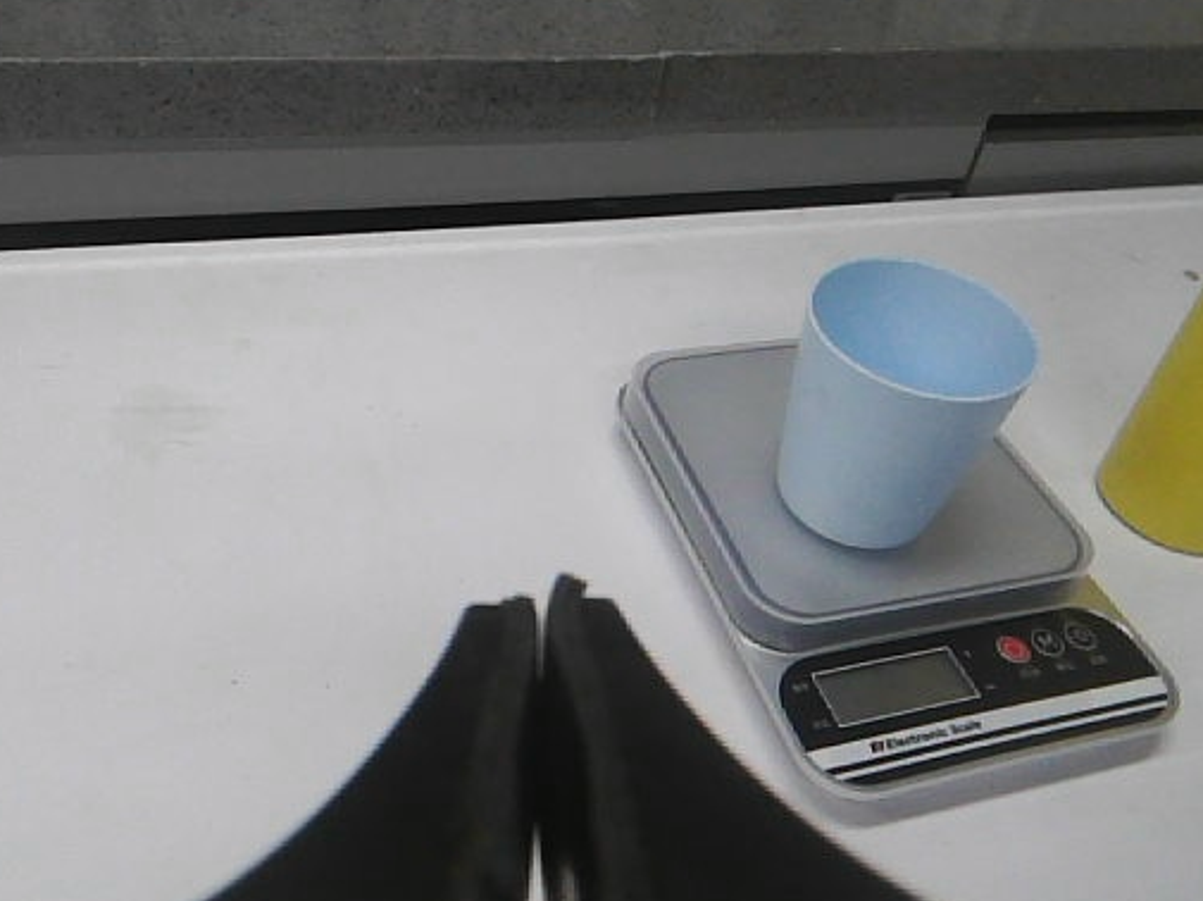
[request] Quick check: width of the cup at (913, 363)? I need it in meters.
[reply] About 0.065 m.
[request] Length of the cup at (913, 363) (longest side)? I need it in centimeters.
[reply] It's about 10.0 cm long.
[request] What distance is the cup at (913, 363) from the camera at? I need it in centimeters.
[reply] The cup at (913, 363) sits about 42.4 cm away.
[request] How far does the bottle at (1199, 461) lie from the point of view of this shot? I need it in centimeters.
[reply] That's 46.7 cm.
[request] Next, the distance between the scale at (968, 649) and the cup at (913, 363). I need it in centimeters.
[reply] They're about 10.2 cm apart.
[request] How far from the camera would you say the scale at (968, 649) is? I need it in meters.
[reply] Approximately 0.408 m.
